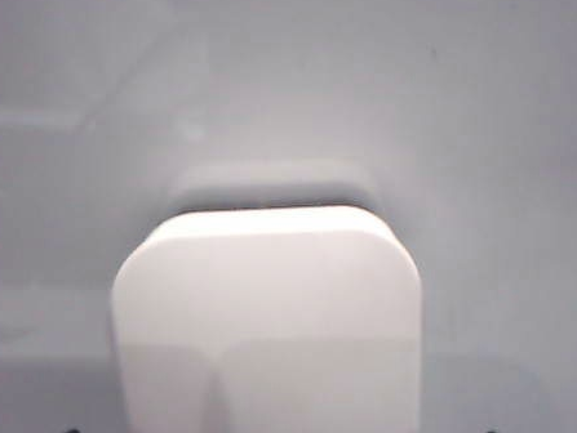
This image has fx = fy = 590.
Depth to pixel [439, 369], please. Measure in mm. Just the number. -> 160
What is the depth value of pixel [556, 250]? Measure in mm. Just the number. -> 151
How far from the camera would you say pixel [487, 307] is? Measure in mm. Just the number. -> 154
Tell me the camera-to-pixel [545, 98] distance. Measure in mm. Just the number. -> 143
